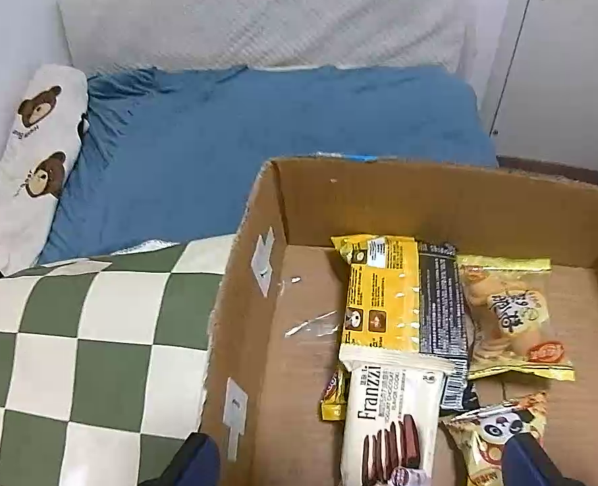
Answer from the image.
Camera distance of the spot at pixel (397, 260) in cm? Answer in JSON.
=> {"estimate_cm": 32.3}
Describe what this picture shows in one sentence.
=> An open cardboard box holding several packaged snacks stands in front of a green and white checked cloth, with a blue covering and a bear-print pillow behind it.
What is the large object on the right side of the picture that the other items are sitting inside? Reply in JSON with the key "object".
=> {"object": "cardboard box"}
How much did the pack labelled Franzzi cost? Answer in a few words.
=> Can't tell from the photo.
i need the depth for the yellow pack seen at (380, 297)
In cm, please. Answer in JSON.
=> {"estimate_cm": 30.6}
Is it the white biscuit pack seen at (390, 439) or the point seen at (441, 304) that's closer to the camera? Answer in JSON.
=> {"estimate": "white biscuit pack"}
